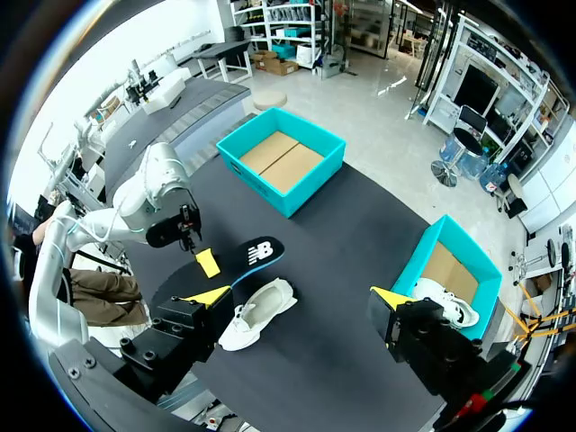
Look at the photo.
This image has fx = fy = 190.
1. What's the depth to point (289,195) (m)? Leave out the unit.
0.523
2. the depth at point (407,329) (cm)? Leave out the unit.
6.0
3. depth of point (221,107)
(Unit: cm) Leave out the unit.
101.2
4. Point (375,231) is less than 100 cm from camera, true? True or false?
true
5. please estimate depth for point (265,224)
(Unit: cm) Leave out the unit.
62.9
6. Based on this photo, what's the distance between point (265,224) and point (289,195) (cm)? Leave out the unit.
15.9
